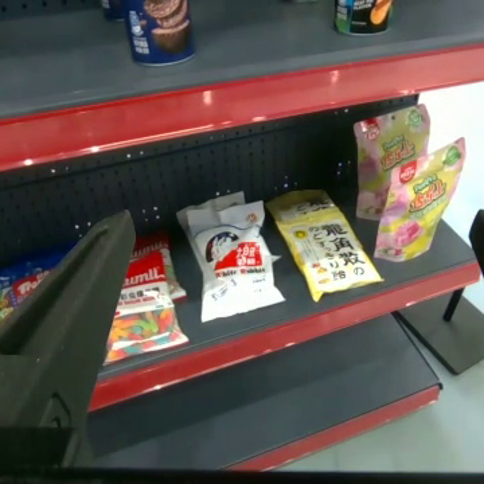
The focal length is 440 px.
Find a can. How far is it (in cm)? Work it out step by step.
Location: (149, 20)
Opposite edges: (129, 34), (192, 26)
Apparent size = √((192 − 129)² + (34 − 26)²) = 64 px
True size ≈ 6.1 cm
Depth = focal length × true size / apparent size = 440 × 6.1 / 64 = 41.9 cm
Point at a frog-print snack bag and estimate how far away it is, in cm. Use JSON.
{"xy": [424, 180], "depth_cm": 74.7}
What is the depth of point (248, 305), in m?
0.746
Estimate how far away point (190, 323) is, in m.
0.732
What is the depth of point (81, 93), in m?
0.394
